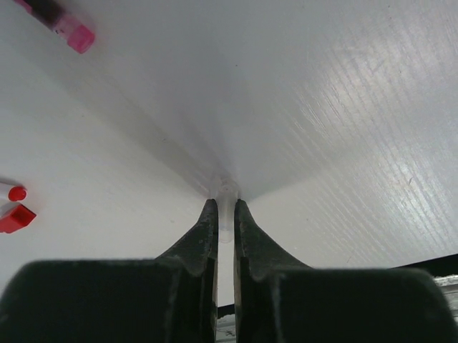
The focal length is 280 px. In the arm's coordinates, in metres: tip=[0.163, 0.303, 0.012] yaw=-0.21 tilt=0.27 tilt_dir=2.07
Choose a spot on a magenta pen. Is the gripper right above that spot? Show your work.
Magenta pen: pixel (46, 11)
Where the gripper would land: (227, 202)
Error right in the picture ≈ -0.066 m
Error up in the picture ≈ 0.089 m
Picture right, in the arm's axes = (cos(yaw), sin(yaw)) = (cos(-0.21), sin(-0.21)) = (0.978, -0.208)
Picture up, in the arm's axes = (-sin(yaw), cos(yaw)) = (0.208, 0.978)
Move = error right · picture right + error up · picture up = -0.066 · (0.978, -0.208) + 0.089 · (0.208, 0.978) = (-0.046, 0.101) m
Goal = tip + move = (0.163, 0.303) + (-0.046, 0.101) = (0.117, 0.404) m
Distance to move = √((-0.046)² + 0.101²) = 0.111 m
Lined up (within 0.02 m)? 0.111 ≥ 0.02, so no
